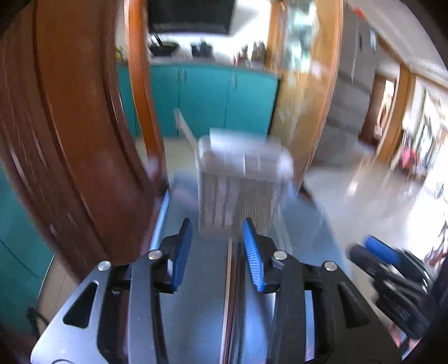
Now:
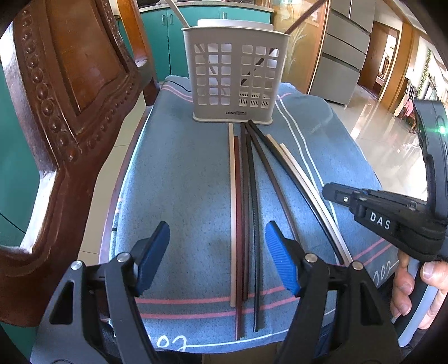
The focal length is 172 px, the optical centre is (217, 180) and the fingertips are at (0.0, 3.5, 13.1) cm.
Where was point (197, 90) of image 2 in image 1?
[204, 213]
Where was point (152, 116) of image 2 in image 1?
[163, 226]
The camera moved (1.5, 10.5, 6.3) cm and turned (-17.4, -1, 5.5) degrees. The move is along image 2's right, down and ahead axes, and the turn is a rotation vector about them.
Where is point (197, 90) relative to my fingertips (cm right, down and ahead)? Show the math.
Same point in image 1: (204, 213)
Lens distortion: too large to triangulate
Estimated depth ~ 23.3 cm
Right of the camera ~ -3.0 cm
Down from the camera ~ -13.6 cm
From the fingertips = (right, down, depth) - fingertips = (-3.0, -13.6, 23.3) - (0.0, 3.5, 13.1) = (-3.0, -17.1, 10.2) cm
Between the fingers? no
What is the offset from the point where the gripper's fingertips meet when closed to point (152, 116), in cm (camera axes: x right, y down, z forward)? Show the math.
Same point in image 1: (163, 226)
Lens distortion: too large to triangulate
Estimated depth ~ 23.6 cm
Right of the camera ~ -9.9 cm
Down from the camera ~ -9.8 cm
From the fingertips = (right, down, depth) - fingertips = (-9.9, -9.8, 23.6) - (0.0, 3.5, 13.1) = (-9.9, -13.3, 10.5) cm
Between the fingers? no
